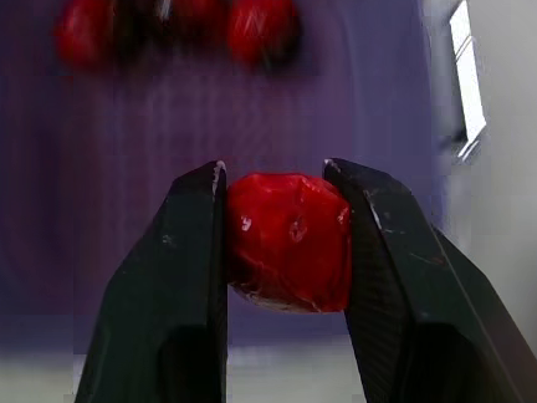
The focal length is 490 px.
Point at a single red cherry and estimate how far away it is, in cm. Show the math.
Pixel: (289, 240)
Edges: (289, 173), (289, 310)
Size in the image = 310 - 173 = 137 px
Actual size ≈ 2.2 cm
Distance = focal length * actual size / size in the image = 490 * 2.2 / 137 = 7.9 cm
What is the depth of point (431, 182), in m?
0.156
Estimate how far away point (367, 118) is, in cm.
18.4
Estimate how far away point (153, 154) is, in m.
0.188
